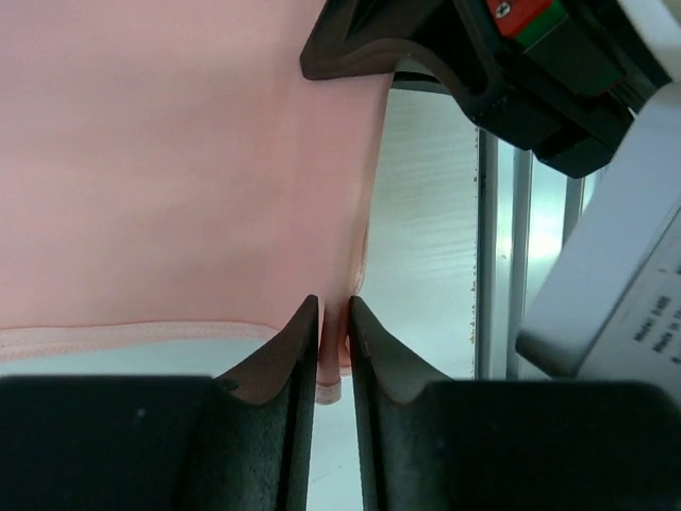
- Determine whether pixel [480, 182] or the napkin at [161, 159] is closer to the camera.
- the napkin at [161, 159]
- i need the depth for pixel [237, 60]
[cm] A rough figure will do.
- 17 cm, roughly.
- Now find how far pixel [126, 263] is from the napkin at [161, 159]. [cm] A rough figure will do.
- It comes to 5 cm.
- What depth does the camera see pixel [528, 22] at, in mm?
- Maybe 69 mm.
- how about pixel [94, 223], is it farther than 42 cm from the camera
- No
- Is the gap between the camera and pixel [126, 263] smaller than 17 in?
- Yes
